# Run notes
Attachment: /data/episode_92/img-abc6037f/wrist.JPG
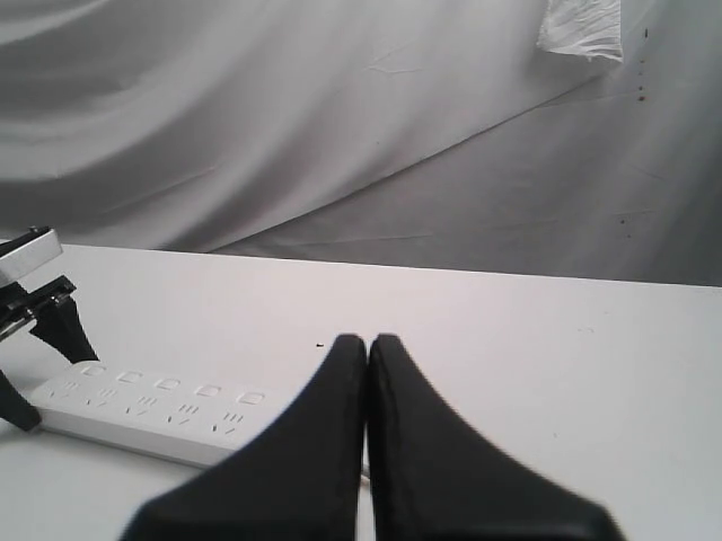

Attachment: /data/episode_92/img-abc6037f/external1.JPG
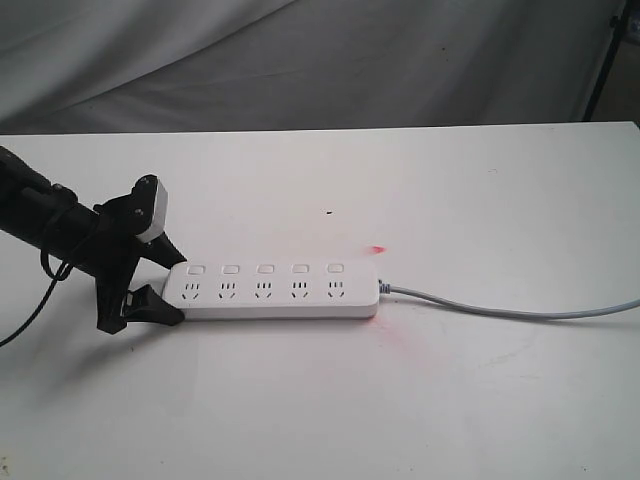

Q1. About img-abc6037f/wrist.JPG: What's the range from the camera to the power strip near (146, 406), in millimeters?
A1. 458 millimetres

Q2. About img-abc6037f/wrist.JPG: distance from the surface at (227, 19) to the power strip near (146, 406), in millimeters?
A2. 1041 millimetres

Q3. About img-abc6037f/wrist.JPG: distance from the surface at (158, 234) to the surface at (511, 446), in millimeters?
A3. 1341 millimetres

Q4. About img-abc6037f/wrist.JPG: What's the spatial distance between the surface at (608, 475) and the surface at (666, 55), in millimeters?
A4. 888 millimetres

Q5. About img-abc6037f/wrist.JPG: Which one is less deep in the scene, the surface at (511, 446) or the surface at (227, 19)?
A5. The surface at (511, 446)

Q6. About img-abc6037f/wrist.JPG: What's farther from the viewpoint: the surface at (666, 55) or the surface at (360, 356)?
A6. The surface at (666, 55)

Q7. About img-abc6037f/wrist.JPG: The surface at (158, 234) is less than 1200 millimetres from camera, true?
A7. No

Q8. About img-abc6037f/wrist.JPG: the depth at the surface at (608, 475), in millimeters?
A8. 398 millimetres

